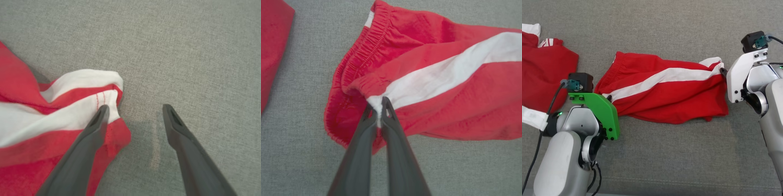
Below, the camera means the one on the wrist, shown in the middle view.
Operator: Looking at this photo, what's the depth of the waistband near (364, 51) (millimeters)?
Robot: Roughly 139 millimeters
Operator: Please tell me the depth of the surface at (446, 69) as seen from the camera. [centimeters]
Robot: Roughly 13.2 centimeters
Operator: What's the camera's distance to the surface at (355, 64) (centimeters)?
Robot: Roughly 13.7 centimeters
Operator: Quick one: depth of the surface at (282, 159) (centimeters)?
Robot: Roughly 12.7 centimeters
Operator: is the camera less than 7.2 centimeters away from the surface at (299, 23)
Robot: No
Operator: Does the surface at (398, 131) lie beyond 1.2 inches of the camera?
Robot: Yes
